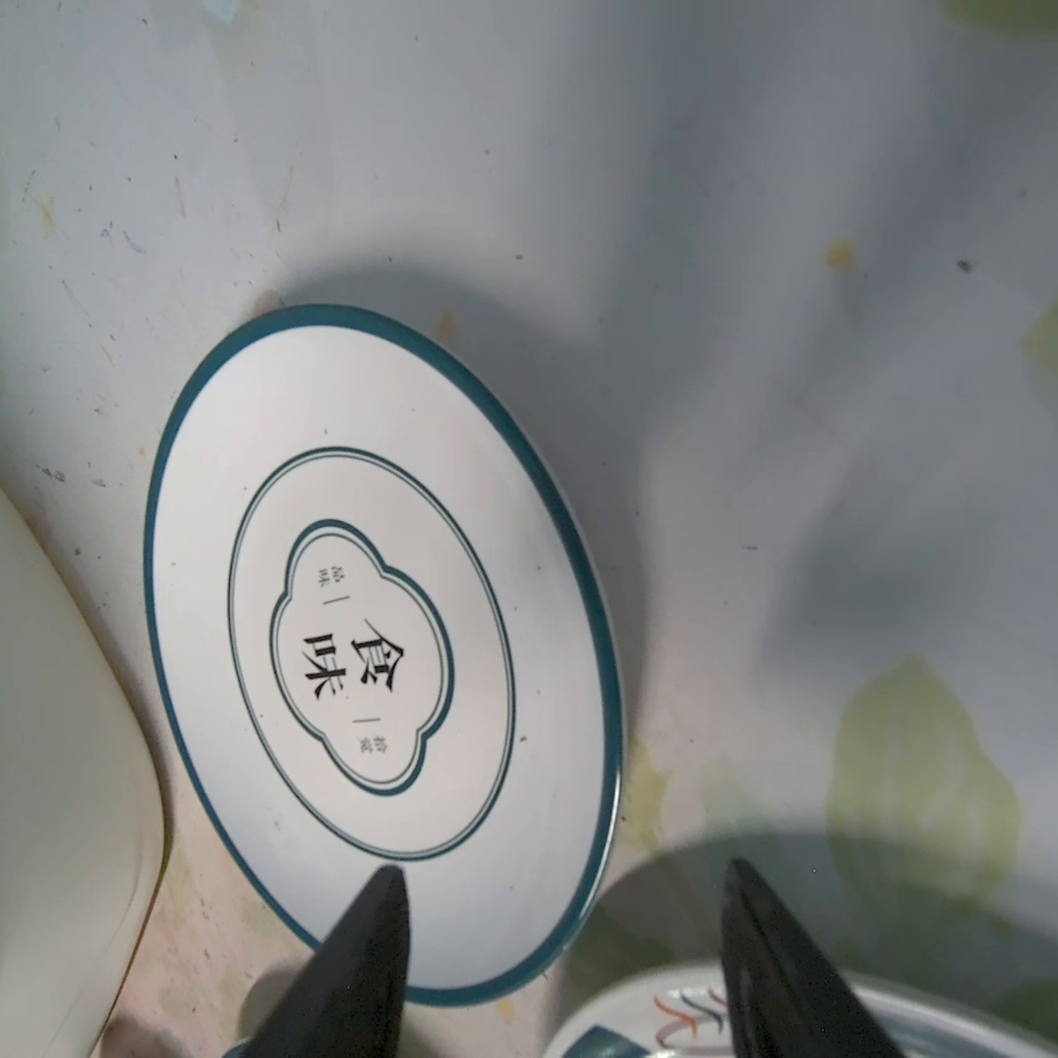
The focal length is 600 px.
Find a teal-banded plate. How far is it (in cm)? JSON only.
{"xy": [384, 659], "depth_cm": 17.5}
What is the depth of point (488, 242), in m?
0.140
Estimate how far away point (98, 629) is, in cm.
26.9
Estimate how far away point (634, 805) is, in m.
0.144
